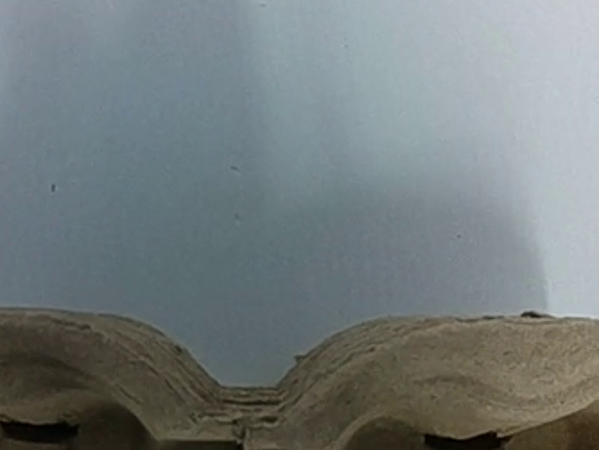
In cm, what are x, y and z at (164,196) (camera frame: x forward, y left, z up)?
(19.6, 4.4, 1.0)

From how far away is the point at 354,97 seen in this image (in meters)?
0.21

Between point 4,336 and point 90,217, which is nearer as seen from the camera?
point 4,336

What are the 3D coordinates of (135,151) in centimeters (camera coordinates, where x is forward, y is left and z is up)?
(19.7, 5.4, 2.5)

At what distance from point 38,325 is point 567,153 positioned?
0.19m

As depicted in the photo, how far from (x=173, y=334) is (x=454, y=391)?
0.11m

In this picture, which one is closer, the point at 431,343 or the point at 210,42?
the point at 431,343

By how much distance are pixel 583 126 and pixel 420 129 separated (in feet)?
0.21

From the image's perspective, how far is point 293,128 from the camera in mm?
203

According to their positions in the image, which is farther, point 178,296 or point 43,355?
point 178,296

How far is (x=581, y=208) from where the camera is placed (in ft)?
0.68

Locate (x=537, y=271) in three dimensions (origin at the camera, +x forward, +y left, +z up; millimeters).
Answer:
(204, -83, -15)

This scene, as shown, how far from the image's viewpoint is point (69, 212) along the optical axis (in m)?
0.19

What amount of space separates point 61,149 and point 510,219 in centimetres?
15.4

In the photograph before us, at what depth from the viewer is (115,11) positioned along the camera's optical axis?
20.3 cm

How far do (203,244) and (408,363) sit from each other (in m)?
0.11

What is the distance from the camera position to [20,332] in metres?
0.10

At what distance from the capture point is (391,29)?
21.0cm

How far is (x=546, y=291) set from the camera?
203mm

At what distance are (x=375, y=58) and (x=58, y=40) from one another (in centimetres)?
11.1

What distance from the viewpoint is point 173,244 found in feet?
0.64
